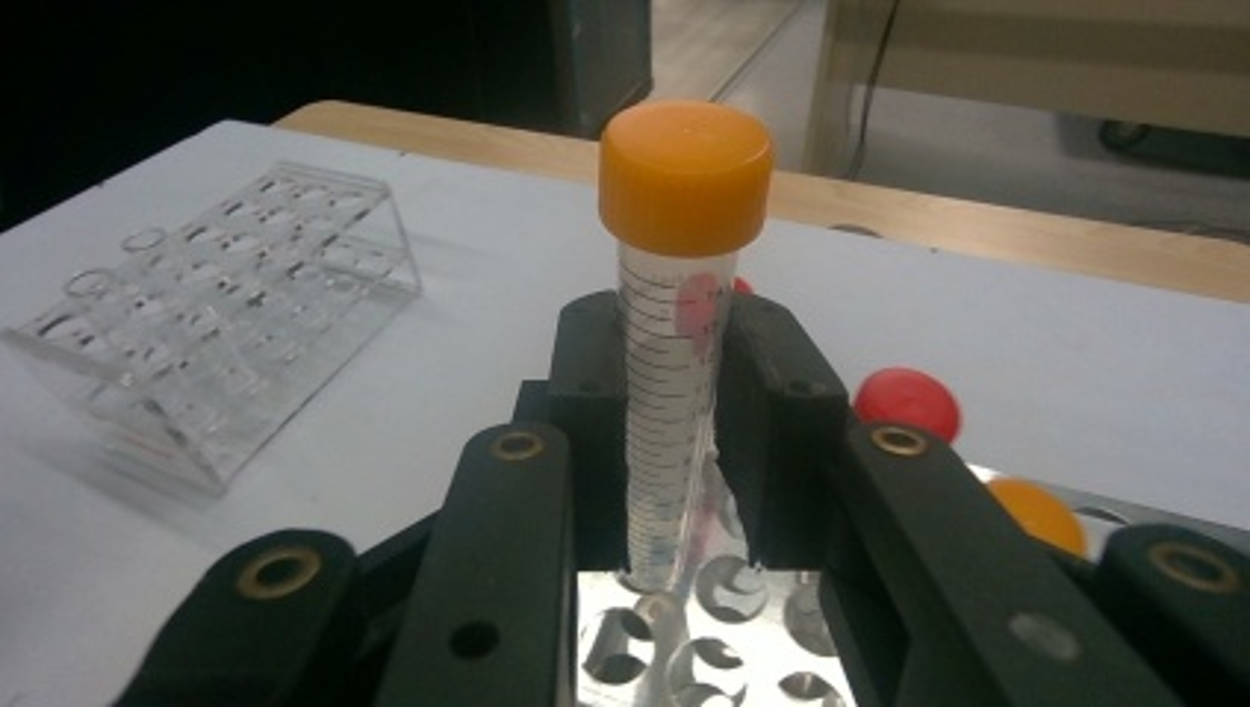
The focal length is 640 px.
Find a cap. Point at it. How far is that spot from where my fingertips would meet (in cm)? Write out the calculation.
Where the fingertips would meet: at (674, 402), depth ≈ 11.2 cm
Cap: at (688, 148), depth ≈ 6.6 cm
Forward = object depth − fingertip depth = 6.6 − 11.2 = -4.6 cm
Right of the fingertips ≈ -0.2 cm
Down from the fingertips ≈ -2.9 cm
Distance = √(forward² + right² + down²) = √((-4.6)² + (-0.2)² + (-2.9)²) = 5.4 cm
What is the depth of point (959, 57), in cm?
131.9
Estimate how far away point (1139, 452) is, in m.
0.277
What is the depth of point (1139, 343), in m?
0.324
